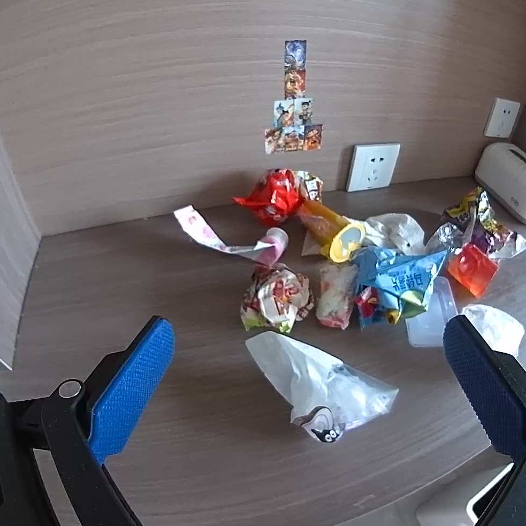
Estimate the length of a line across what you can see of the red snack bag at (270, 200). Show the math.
Actual size ~ 7.5 cm
Edge pixels: (254, 213), (298, 178)
Size in the image = sqrt((298 - 254)**2 + (213 - 178)**2) = 56 px
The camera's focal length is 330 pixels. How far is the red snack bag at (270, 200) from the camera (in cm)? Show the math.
Distance = focal length * actual size / size in the image = 330 * 7.5 / 56 = 44.2 cm
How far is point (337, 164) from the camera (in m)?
0.500
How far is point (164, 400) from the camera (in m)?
0.256
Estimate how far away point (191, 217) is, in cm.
37.9
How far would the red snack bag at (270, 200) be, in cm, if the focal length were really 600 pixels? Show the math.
Distance = focal length * actual size / size in the image = 600 * 7.5 / 56 = 80.4 cm
